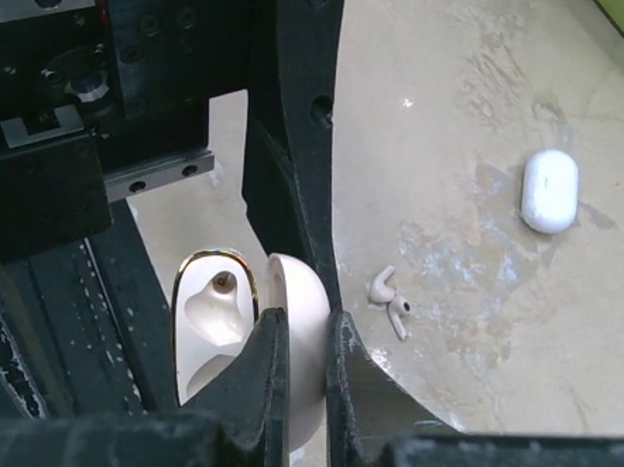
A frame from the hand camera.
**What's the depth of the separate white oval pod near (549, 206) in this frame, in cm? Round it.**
41

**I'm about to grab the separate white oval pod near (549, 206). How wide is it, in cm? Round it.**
4

